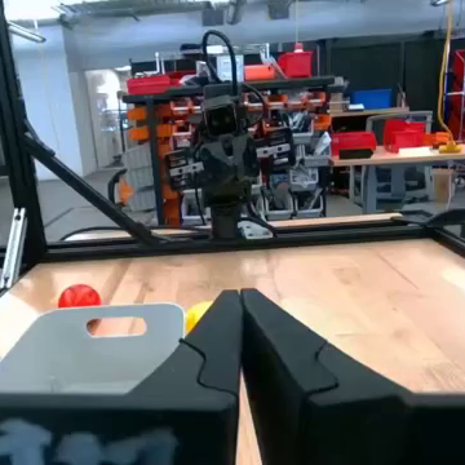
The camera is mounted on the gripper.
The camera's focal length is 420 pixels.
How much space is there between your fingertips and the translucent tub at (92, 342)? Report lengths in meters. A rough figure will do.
Approximately 0.32m.

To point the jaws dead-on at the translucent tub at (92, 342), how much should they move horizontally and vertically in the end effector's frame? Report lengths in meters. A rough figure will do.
Left 0.11m and down 0.18m.

